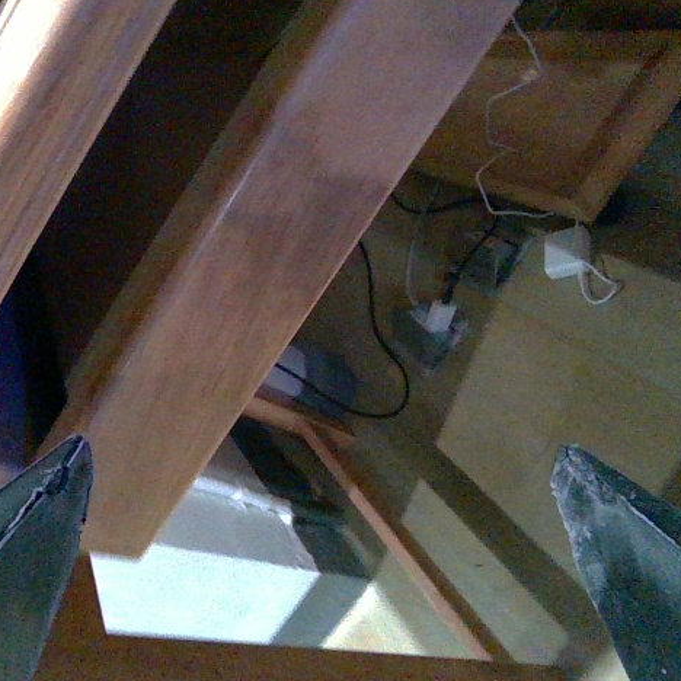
Depth estimate for the pale wooden board at (61, 47), please. Measure in cm. Reply in plain English.
11.9 cm.
How far do I need to slide sideways to line up with the pale wooden board at (61, 47)? Measure in cm. Reply in plain English.
Best guess: 5.2 cm left.
For alignment with the pale wooden board at (61, 47), how much vertical motion in the tool frame does the gripper need? Measure in cm. Reply in plain English.
Target offset 6.2 cm up.
